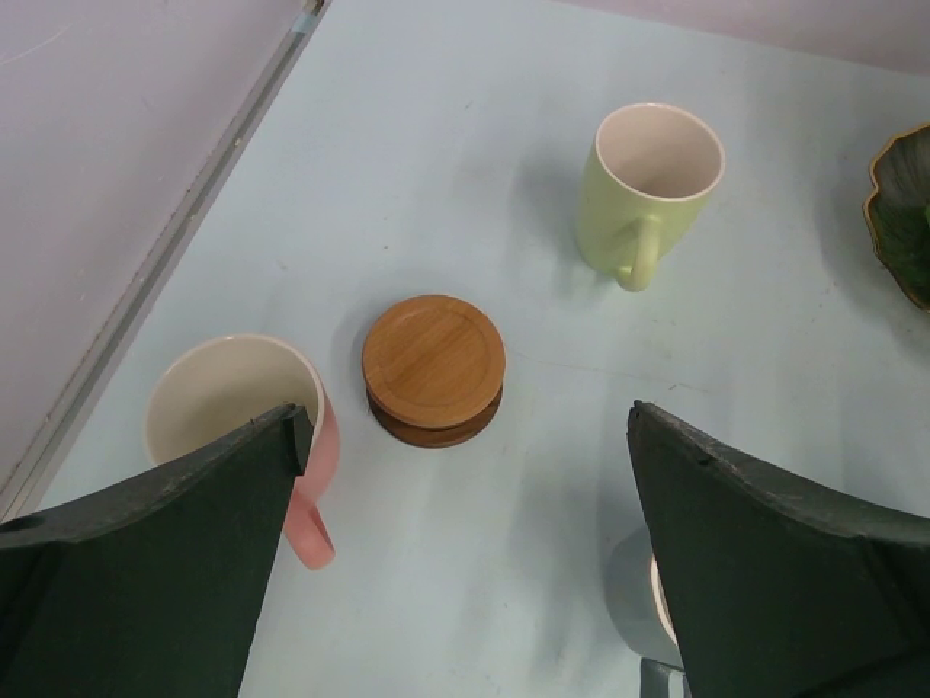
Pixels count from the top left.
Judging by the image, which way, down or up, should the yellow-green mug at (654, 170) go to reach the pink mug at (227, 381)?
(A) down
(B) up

(A)

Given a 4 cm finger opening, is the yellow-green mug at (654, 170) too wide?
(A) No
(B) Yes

(B)

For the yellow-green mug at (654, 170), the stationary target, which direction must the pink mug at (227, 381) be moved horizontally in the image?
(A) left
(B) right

(B)

